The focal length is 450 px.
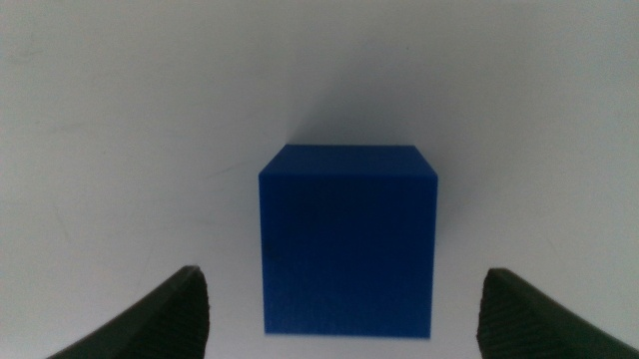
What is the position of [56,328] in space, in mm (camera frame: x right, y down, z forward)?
(-109, 63, 193)

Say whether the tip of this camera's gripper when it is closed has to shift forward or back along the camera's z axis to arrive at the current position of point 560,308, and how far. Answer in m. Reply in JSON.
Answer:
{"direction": "back", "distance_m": 0.025}

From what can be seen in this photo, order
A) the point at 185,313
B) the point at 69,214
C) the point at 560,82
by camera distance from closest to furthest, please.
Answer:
the point at 185,313, the point at 560,82, the point at 69,214

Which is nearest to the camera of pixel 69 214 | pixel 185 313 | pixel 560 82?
pixel 185 313

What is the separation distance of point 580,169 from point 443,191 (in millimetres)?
49

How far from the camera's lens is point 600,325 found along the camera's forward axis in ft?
0.58

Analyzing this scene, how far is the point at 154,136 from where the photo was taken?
17.2 centimetres

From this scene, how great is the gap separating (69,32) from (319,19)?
0.09 metres

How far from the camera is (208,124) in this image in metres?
0.17

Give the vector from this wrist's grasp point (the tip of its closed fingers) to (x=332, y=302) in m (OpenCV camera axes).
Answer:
(-0.002, 0.003, 0.011)

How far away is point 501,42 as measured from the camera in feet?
0.51

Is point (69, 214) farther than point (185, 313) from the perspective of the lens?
Yes

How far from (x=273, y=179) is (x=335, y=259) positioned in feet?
0.10

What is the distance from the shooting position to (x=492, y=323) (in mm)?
108

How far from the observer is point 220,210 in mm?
177

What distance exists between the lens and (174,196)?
177 millimetres

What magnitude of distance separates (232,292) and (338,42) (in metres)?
0.11

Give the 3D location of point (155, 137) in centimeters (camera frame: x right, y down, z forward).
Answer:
(-6.0, -1.7, 17.2)

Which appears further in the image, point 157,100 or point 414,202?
point 157,100

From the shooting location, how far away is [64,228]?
183mm

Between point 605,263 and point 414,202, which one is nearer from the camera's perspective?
point 414,202

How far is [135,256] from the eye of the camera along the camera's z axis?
0.603 ft

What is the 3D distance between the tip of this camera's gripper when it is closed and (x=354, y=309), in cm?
1.3

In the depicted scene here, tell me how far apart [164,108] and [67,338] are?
110 millimetres

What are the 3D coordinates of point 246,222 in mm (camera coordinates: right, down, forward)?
(-26, 16, 177)

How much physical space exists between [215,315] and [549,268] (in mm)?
133

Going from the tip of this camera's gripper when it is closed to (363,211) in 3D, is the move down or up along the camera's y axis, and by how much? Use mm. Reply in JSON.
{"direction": "up", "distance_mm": 24}
